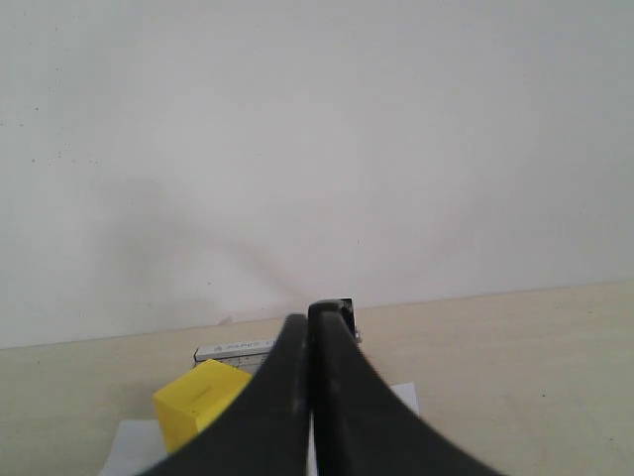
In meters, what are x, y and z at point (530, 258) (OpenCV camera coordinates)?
(0.284, 0.054, 0.650)

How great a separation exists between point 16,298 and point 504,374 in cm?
67.6

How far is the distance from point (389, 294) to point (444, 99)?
0.270m

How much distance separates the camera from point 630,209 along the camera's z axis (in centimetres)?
62.0

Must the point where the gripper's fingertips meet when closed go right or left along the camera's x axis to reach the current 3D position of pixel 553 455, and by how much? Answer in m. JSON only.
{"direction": "right", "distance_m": 0.192}

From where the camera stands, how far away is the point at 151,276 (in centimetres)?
70.1

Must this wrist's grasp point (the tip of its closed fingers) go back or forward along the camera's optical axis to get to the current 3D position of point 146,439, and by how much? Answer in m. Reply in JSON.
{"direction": "forward", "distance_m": 0.311}

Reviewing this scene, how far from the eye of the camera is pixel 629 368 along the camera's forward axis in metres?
0.482

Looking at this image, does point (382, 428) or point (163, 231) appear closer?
point (382, 428)

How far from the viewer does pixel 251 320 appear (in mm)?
710

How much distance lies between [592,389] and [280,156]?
0.424 metres

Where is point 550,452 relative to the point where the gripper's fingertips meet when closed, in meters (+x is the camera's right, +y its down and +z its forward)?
(0.191, 0.159, 0.280)

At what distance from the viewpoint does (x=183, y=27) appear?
1.939 feet

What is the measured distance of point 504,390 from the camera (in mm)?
481

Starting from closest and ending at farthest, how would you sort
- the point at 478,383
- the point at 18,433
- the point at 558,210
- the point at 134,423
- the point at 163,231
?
the point at 134,423
the point at 478,383
the point at 18,433
the point at 558,210
the point at 163,231

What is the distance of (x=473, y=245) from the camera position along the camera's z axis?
65.0cm

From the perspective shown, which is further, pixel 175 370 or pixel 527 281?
pixel 527 281

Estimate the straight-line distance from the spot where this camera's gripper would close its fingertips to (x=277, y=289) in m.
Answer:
0.579

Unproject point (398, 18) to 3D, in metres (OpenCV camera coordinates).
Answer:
(0.096, -0.231, 0.570)

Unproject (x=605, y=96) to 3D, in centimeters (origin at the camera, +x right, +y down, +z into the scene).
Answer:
(34.1, -14.2, 58.0)

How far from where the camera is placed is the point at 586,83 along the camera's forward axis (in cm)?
57.7

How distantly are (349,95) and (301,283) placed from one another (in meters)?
0.264

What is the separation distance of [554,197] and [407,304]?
0.771 feet

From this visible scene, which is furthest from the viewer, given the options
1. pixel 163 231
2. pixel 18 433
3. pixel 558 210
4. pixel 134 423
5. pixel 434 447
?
pixel 163 231

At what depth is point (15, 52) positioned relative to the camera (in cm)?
61.6

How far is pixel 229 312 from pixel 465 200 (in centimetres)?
36.5

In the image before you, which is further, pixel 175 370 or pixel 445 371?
pixel 175 370
